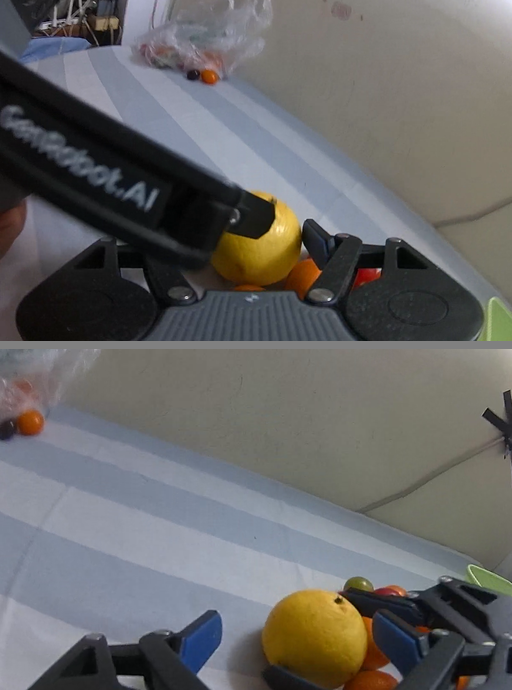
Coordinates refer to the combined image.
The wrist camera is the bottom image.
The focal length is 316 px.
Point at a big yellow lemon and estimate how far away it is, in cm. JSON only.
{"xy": [315, 639], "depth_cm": 15.5}
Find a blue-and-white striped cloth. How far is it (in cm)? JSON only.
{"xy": [125, 548], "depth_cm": 19.5}
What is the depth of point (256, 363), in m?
0.328
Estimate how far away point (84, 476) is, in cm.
22.8
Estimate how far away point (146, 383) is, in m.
0.312
